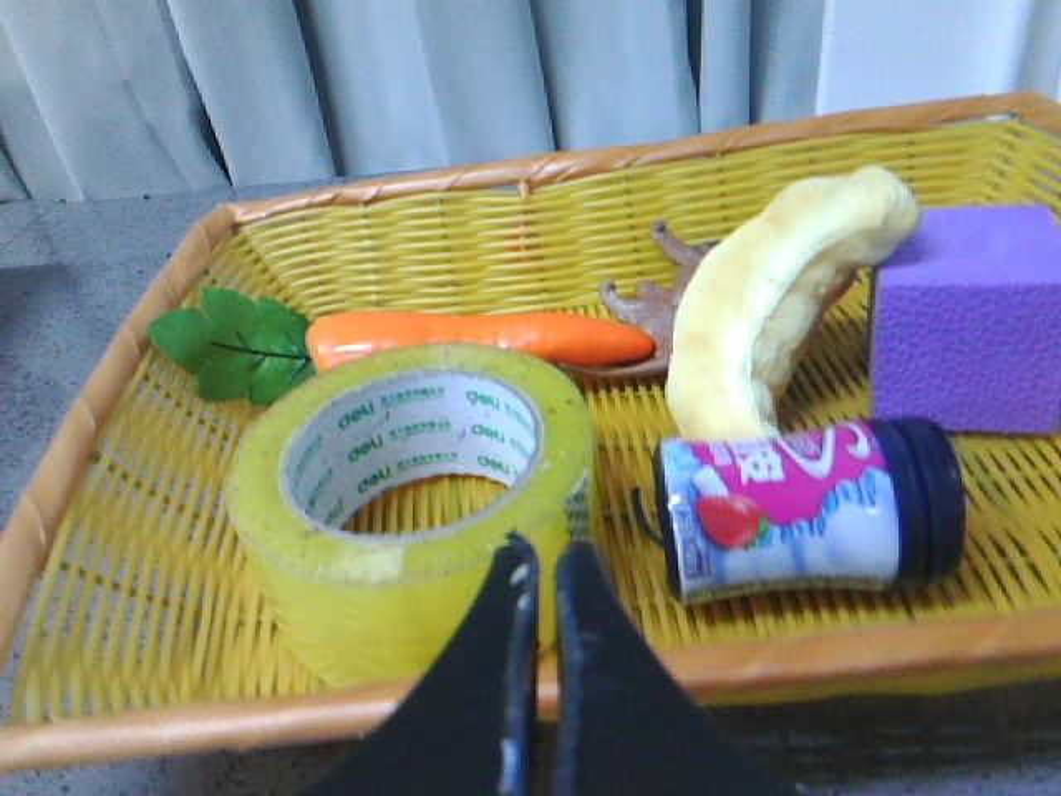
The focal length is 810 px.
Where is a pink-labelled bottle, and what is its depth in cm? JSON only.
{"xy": [852, 504], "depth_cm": 21.9}
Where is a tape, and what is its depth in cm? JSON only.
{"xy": [367, 606], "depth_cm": 20.8}
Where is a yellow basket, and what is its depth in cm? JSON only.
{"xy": [153, 650], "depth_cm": 23.7}
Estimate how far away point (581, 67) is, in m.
0.57
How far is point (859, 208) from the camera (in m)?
0.27
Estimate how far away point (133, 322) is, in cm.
31.0
